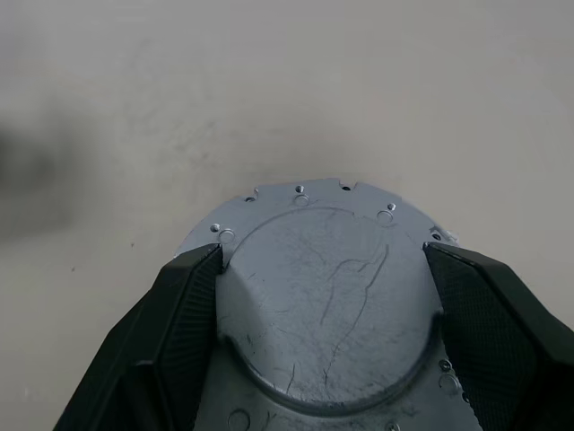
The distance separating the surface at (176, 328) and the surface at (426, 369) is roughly 6 centimetres.
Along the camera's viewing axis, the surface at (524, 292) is 7 centimetres out.
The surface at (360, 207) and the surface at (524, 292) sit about 5 centimetres from each other.
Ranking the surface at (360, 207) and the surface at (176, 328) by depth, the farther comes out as the surface at (360, 207).
